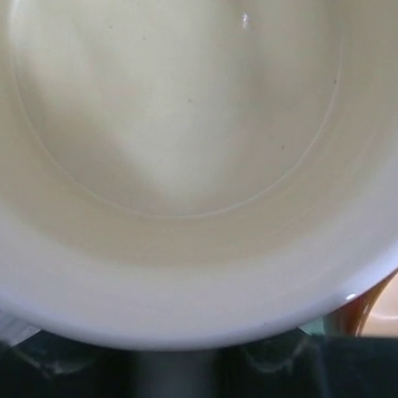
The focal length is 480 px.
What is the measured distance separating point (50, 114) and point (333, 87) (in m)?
0.070

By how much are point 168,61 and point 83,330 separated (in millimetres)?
79

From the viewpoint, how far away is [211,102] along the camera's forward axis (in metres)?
0.127

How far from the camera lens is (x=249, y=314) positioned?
0.075 metres

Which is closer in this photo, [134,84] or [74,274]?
[74,274]

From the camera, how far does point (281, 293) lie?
0.249ft

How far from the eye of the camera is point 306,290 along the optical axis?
75 mm

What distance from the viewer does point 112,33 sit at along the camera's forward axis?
123 mm

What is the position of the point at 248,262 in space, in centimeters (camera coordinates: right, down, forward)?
(0.8, 1.1, 8.1)

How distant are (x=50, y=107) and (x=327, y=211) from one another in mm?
75

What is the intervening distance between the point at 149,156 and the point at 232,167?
2.2 centimetres

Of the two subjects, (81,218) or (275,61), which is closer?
(81,218)

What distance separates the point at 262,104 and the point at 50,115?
0.054m

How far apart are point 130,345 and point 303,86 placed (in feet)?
0.262

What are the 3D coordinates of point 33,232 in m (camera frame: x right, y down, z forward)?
(-0.027, 0.006, 0.079)

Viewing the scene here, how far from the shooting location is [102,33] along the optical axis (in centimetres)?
12.2

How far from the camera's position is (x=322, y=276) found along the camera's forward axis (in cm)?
7.5

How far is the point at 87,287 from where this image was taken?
75mm

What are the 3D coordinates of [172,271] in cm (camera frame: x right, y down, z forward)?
(-0.5, 1.2, 8.2)

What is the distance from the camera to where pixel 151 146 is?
12.7 centimetres

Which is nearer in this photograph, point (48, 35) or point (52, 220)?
point (52, 220)
